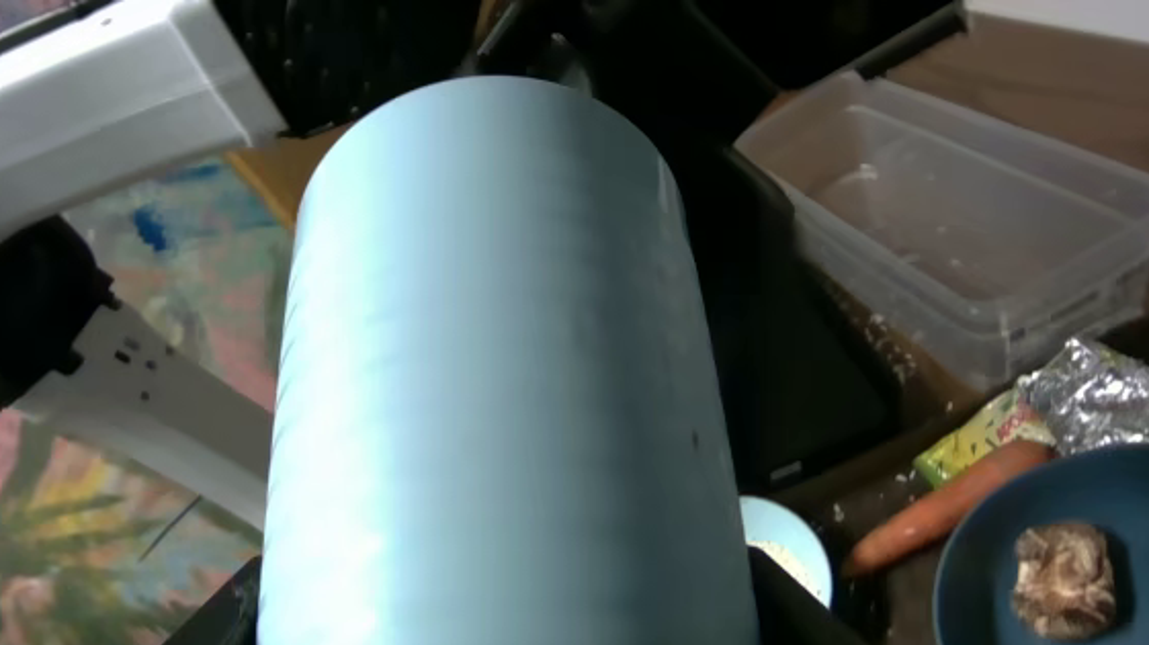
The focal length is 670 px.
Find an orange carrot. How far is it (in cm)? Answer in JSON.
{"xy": [928, 519], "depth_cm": 39.6}
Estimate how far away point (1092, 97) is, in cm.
57.4
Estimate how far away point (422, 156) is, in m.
0.087
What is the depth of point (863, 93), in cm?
60.5
